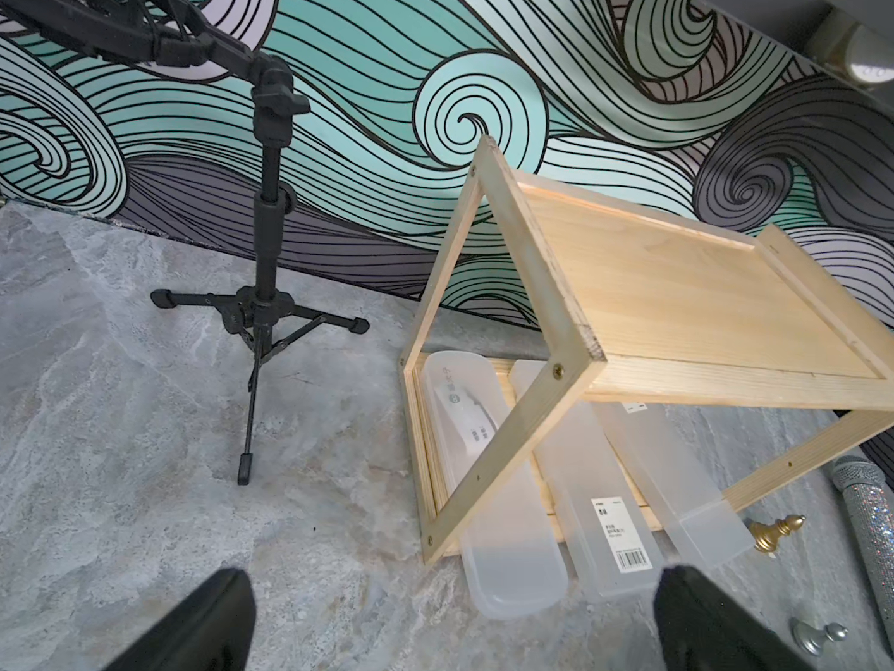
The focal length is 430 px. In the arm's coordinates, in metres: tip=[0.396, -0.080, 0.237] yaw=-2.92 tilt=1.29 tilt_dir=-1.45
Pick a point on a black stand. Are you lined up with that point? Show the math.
Black stand: at (250, 309)
Going straight down, the gripper lands: below the picture
Gap right in the picture ≈ -0.114 m
Gap up in the picture ≈ 0.221 m
Picture right, in the arm's axes = (cos(yaw), sin(yaw)) = (cos(-2.92), sin(-2.92)) = (-0.976, -0.220)
Picture up, in the arm's axes = (-sin(yaw), cos(yaw)) = (0.220, -0.976)
Move = gap right × picture right + gap up × picture up = -0.114 × (-0.976, -0.220) + 0.221 × (0.220, -0.976) = (0.160, -0.191) m
Target = tip + move = (0.396, -0.080) + (0.160, -0.191) = (0.556, -0.271) m
Length of the move = √(0.160² + (-0.191)²) = 0.249 m
Lined up (within 0.02 m)? 0.249 ≥ 0.02, so no
